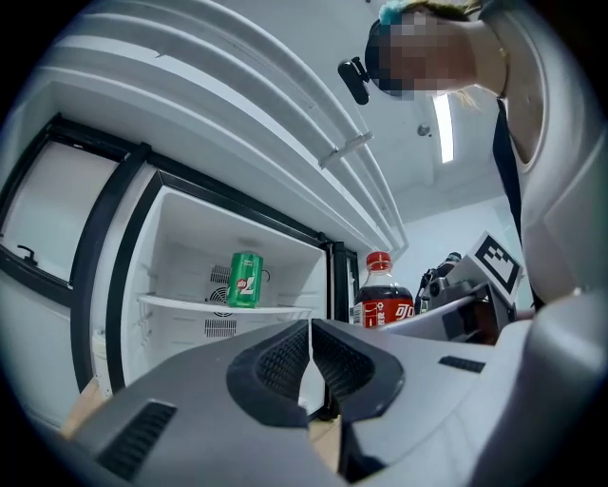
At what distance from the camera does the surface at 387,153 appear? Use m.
1.970
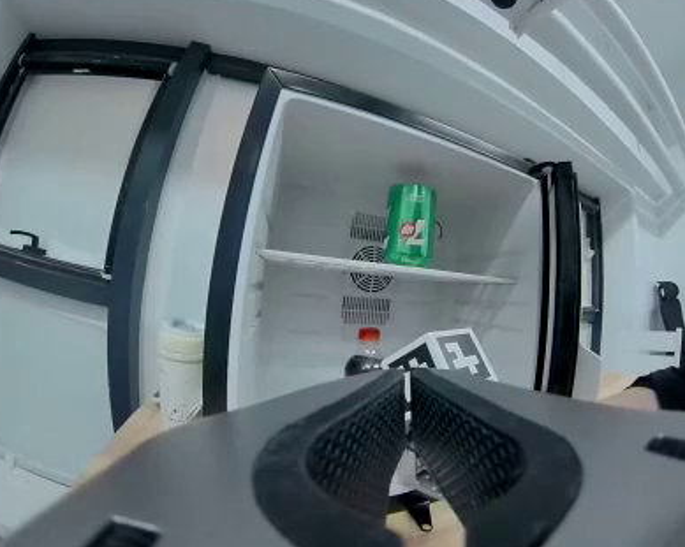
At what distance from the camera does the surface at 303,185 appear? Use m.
0.431
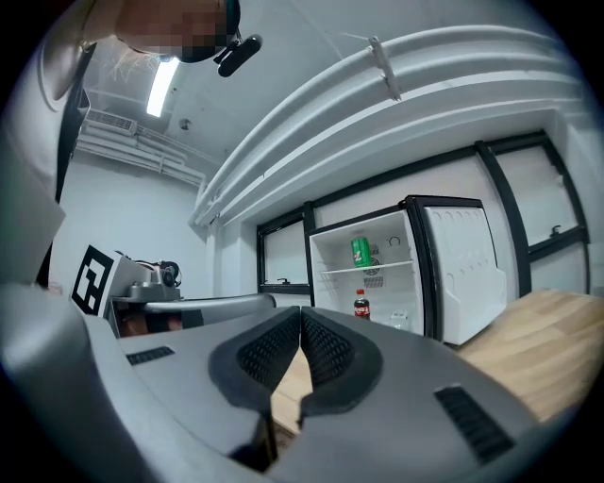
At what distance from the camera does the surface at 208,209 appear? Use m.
1.863
